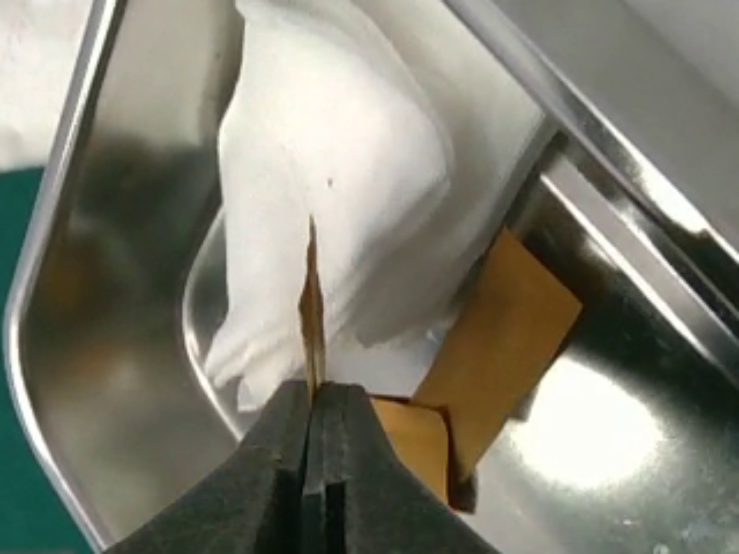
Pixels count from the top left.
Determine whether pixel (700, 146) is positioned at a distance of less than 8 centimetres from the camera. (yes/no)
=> No.
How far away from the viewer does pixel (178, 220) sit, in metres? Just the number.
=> 0.208
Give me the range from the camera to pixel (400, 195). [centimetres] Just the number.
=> 14.1
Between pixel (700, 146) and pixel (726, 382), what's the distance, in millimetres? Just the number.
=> 41
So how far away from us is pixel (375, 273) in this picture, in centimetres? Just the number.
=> 15.0
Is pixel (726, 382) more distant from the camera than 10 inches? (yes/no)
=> No.
